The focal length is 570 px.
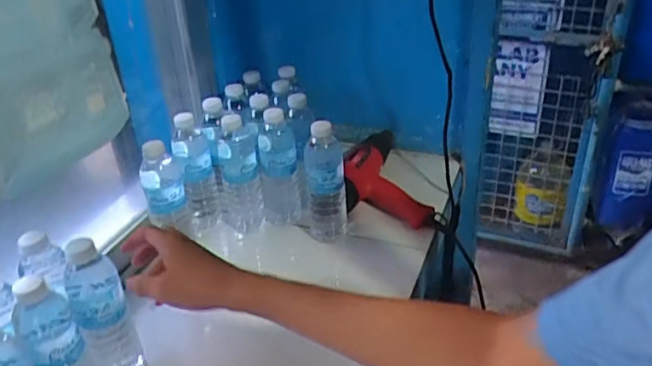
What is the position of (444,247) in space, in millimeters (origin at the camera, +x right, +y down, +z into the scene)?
(245, 133, 1183)

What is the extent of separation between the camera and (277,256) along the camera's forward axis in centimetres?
100.6

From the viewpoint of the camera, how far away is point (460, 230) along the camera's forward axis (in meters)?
1.21

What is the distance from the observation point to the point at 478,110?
1077 millimetres

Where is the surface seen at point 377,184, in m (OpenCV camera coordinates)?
(0.098, 0.002, 1.090)

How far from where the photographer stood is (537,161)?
87.24 inches

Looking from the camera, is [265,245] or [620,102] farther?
[620,102]

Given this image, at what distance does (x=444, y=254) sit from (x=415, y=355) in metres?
0.78

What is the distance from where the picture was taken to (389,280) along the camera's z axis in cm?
104.3

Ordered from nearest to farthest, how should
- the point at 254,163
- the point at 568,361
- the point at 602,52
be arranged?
the point at 568,361 → the point at 254,163 → the point at 602,52

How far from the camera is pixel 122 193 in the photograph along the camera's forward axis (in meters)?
1.25

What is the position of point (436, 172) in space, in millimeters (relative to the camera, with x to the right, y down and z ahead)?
(248, -24, 1286)

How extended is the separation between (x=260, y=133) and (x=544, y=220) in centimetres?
201.2

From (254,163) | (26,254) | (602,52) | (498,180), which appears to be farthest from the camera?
(498,180)

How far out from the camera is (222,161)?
3.220 feet

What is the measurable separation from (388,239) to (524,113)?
1243 millimetres

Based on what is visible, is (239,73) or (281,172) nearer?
(281,172)

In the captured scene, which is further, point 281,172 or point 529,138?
point 529,138

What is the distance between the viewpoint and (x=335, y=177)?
0.91 meters

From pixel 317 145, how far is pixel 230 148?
0.17 metres

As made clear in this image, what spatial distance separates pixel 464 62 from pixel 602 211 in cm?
143.8

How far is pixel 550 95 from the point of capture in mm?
2117

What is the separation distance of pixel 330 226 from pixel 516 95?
1.25 meters
